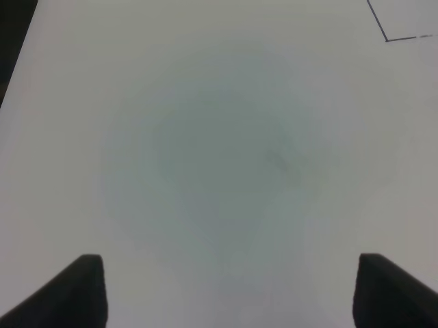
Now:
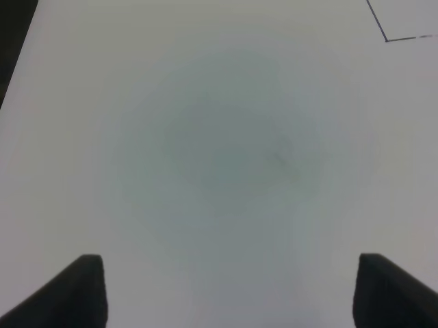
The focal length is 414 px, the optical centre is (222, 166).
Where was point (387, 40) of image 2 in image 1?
[387, 40]
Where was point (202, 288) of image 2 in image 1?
[202, 288]
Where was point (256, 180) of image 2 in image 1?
[256, 180]
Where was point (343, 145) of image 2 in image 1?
[343, 145]
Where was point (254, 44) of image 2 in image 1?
[255, 44]
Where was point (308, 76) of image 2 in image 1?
[308, 75]
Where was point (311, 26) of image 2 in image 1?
[311, 26]
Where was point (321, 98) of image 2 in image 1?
[322, 98]
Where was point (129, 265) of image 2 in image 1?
[128, 265]
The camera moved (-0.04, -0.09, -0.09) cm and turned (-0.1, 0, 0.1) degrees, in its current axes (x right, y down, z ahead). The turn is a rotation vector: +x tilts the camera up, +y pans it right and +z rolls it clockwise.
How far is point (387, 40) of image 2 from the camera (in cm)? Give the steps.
Match in image 1: (387, 40)
Lens distortion: small
Corrected for the turn = (387, 40) rotated by (0.1, 0, -0.1) degrees = (387, 39)
Shift in y = 39 − 40 = -1 px, too small to triangulate
Estimated depth ≈ 50.3 cm
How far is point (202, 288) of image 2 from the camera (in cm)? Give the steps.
Match in image 1: (202, 288)
Lens distortion: small
Corrected for the turn = (202, 288) rotated by (0.1, 0, -0.1) degrees = (202, 287)
Shift in y = 287 − 288 = -1 px, too small to triangulate
Estimated depth ≈ 36.4 cm
